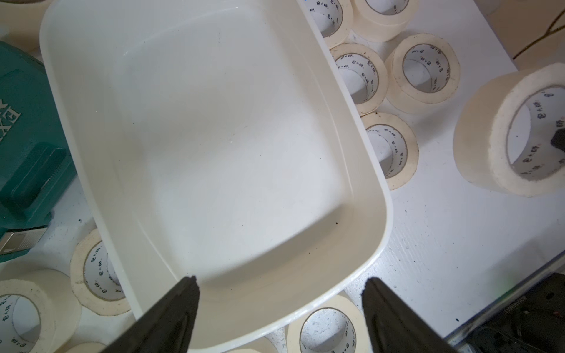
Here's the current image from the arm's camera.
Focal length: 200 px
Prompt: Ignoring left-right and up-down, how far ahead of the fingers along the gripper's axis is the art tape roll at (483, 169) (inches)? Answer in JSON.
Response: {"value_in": 4.9}

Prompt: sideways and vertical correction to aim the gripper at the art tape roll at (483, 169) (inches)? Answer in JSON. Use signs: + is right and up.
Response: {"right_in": 8.3, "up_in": 0.0}

